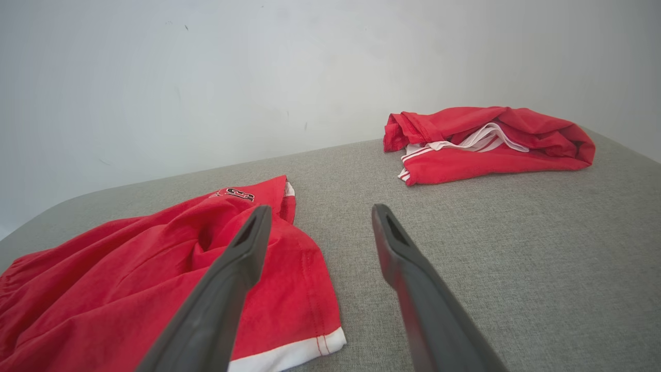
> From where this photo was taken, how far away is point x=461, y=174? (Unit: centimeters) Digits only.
26.6
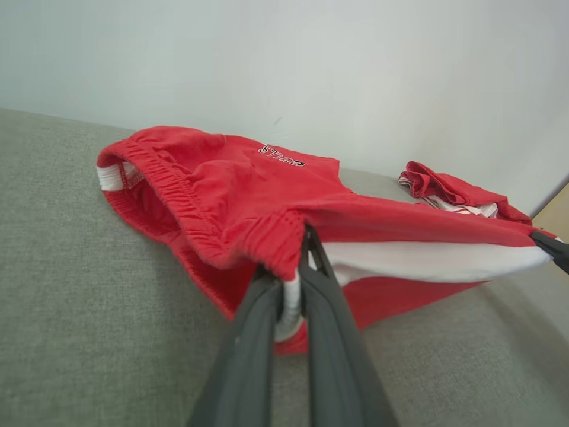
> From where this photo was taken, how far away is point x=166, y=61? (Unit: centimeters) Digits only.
41.3
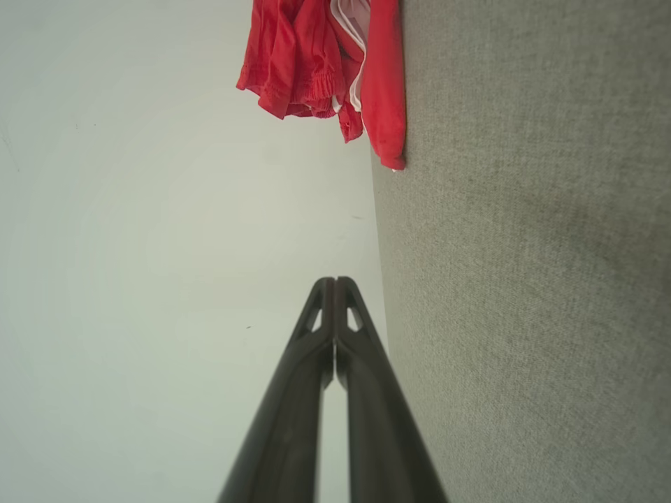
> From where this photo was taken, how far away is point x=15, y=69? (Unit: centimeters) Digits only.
45.9
